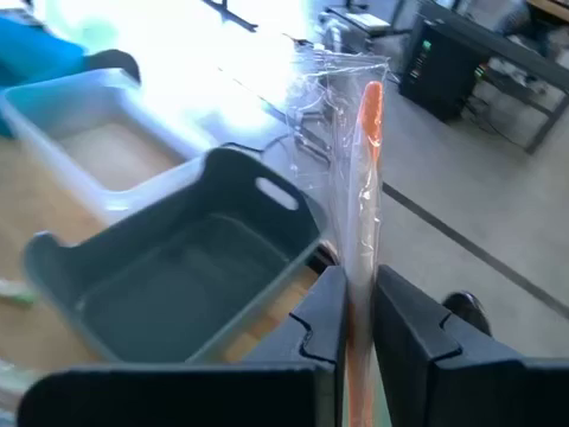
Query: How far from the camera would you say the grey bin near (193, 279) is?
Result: 364 mm
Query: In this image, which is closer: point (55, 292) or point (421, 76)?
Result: Point (55, 292)
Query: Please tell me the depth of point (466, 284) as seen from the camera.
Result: 1576 mm
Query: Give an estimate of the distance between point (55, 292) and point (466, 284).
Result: 1614 mm
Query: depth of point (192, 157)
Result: 450 mm
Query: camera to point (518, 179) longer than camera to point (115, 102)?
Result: Yes
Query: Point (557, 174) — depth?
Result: 2435 mm
